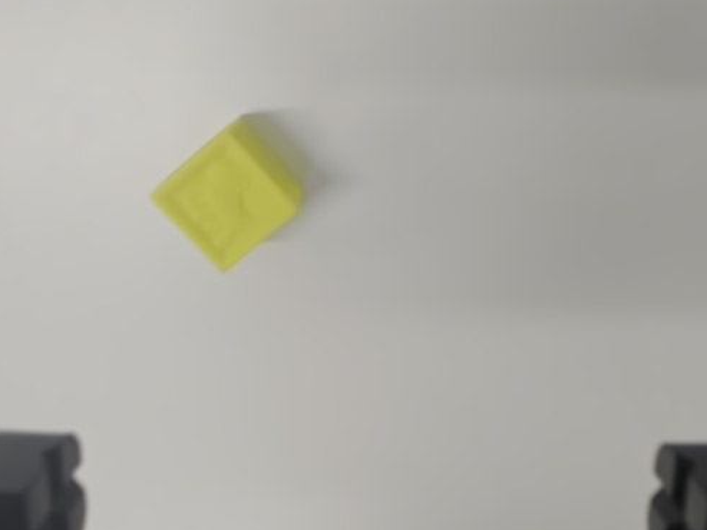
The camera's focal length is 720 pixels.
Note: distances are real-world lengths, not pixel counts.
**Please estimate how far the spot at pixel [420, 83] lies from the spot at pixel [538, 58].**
About 6.6 centimetres

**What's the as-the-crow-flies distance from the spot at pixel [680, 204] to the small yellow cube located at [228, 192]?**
About 26.1 centimetres

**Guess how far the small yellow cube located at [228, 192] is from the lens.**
About 37.1 centimetres

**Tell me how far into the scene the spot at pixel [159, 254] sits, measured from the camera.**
About 42.8 centimetres

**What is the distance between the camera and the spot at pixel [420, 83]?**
About 40.0 centimetres

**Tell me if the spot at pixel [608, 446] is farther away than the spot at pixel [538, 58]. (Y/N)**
Y

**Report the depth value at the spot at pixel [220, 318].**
About 44.2 centimetres

